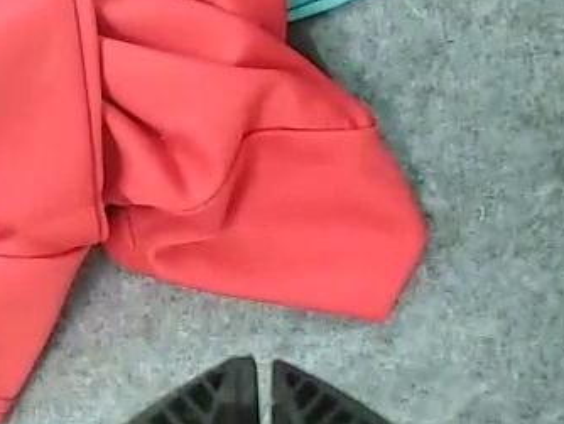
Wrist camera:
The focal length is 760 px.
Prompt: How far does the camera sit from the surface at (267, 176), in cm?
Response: It's 24.5 cm away.

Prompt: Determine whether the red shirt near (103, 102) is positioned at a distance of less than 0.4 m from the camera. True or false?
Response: true

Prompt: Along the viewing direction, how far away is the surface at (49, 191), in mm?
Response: Close to 221 mm.

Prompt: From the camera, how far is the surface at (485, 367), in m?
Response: 0.260 m from the camera.

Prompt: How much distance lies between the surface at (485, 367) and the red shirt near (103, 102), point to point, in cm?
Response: Best guess: 15.3 cm.

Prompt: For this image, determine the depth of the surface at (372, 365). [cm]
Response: It's 26.3 cm away.

